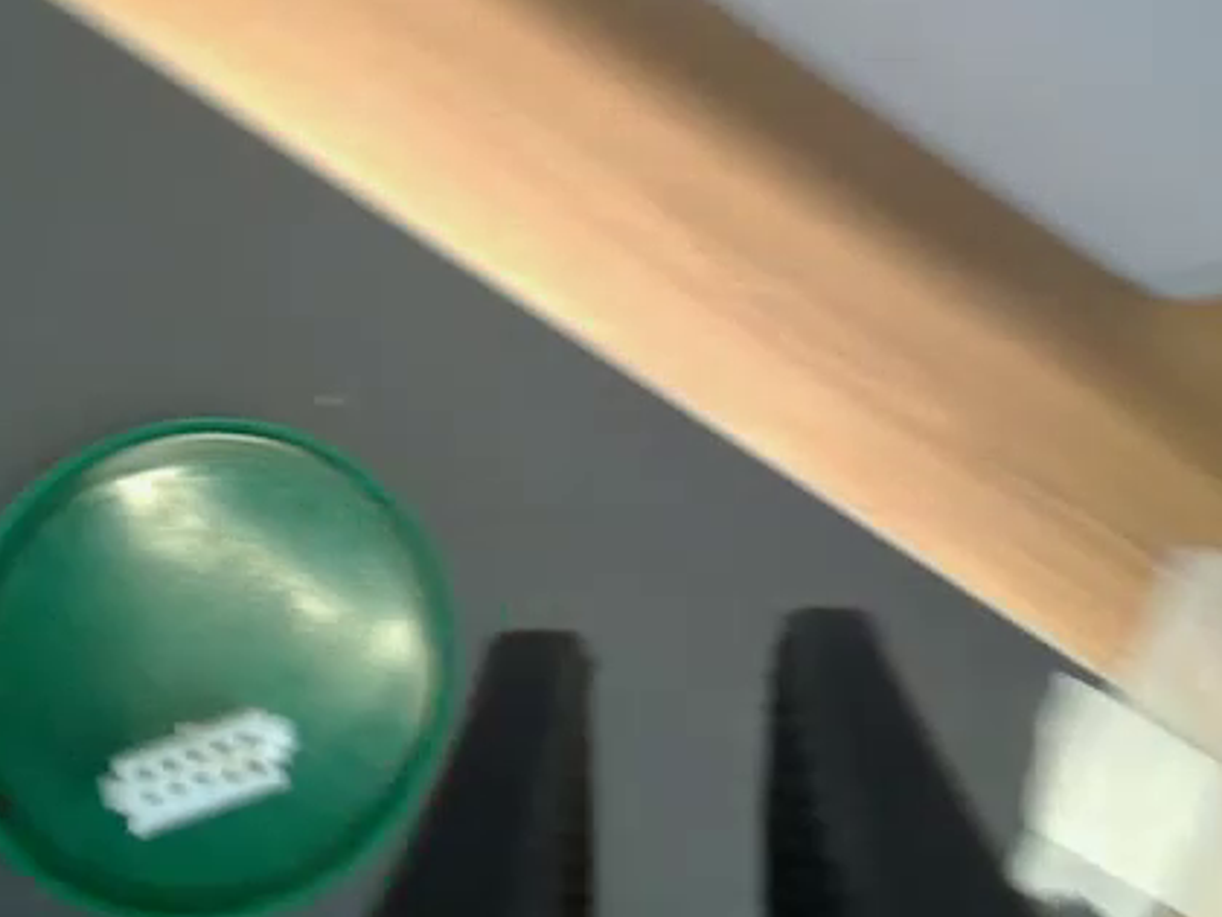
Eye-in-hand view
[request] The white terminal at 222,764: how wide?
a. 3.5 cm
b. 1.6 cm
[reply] b
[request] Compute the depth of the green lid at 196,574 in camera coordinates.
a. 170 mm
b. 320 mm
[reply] b
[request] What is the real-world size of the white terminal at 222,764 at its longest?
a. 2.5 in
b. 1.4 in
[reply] b
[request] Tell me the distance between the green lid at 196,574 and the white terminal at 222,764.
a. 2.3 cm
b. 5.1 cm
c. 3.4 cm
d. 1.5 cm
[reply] c
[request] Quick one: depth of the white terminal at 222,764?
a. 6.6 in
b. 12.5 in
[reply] b
